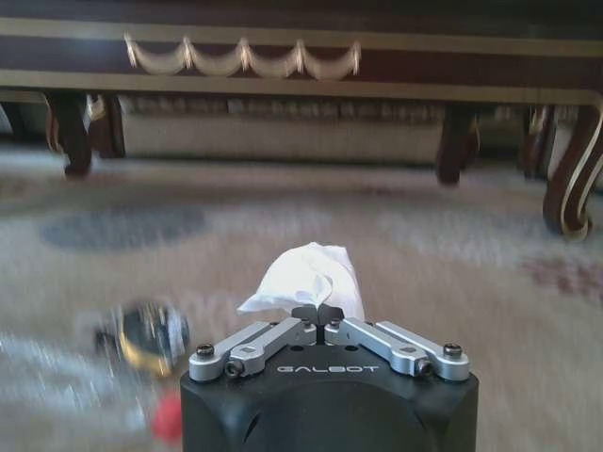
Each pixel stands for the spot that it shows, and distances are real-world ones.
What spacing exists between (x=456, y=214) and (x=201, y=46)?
2.606 ft

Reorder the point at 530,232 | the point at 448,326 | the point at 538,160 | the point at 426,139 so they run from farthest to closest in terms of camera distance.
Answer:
the point at 426,139 → the point at 538,160 → the point at 530,232 → the point at 448,326

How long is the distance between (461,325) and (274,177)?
1.190 metres

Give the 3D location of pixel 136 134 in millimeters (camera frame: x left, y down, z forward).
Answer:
(808, -475, 1852)

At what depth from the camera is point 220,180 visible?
4.848ft

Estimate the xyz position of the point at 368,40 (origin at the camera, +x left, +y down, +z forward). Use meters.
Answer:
(-0.140, -0.367, 0.714)

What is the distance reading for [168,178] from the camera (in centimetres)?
148.6

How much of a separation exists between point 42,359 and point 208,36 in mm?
608

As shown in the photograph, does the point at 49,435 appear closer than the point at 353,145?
Yes

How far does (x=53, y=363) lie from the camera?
0.383 metres

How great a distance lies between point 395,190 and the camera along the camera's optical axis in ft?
4.558

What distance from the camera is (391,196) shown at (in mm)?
1268

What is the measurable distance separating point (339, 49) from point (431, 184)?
0.993 meters

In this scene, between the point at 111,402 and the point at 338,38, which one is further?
the point at 338,38

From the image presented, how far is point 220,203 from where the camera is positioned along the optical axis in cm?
109.9

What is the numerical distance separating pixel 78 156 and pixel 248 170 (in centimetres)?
69.8

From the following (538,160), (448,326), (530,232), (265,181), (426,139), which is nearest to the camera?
(448,326)

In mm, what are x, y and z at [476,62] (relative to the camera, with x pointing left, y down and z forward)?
(-359, -332, 732)

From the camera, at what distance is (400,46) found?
72.0 cm

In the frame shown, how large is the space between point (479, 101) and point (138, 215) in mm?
841

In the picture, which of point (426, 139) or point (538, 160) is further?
point (426, 139)

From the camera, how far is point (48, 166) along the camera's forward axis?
1.684 m

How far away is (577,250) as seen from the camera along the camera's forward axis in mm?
783
